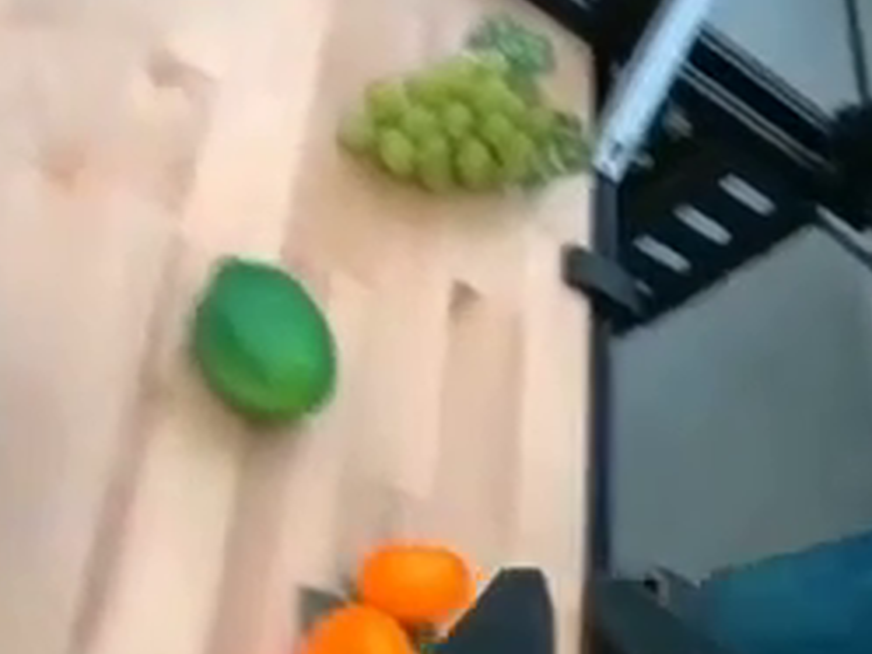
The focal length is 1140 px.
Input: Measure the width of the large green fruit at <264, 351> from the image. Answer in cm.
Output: That'd be about 5.5 cm.
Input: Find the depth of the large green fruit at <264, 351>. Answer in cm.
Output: Roughly 43.8 cm from the viewpoint.
